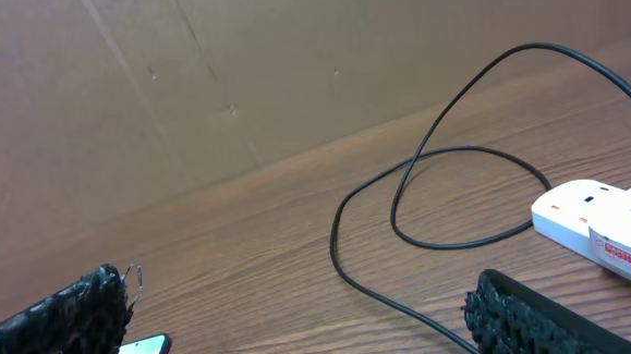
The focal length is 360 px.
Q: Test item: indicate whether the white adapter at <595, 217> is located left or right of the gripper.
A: Looks like right.
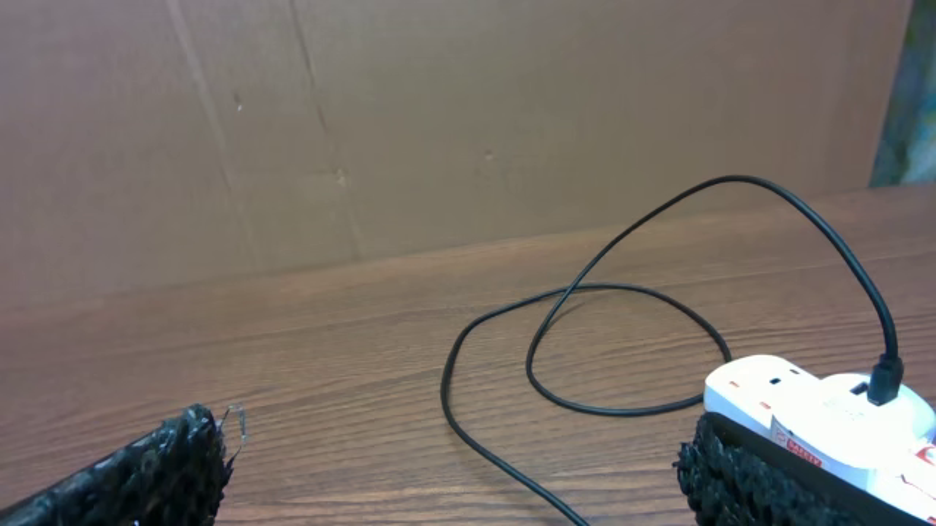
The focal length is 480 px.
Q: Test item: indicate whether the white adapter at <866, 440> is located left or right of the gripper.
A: Looks like right.
